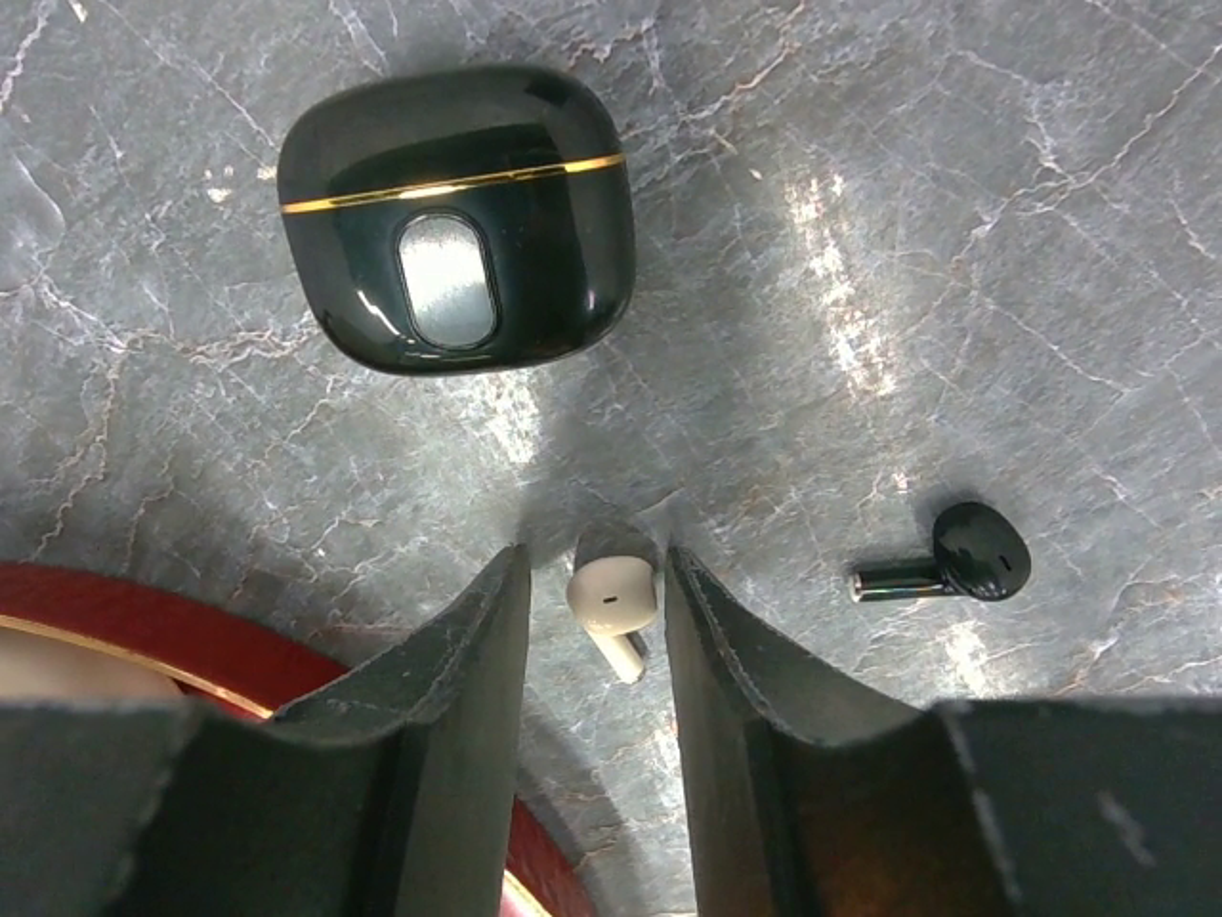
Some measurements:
For the closed black case located at (459, 213), the width is five centimetres.
From where the picture was taken, the black earbud located at (957, 558) is about thirteen centimetres away.
distance from the black earbud located at (957, 558) to the closed black case located at (459, 213) is roughly ten centimetres
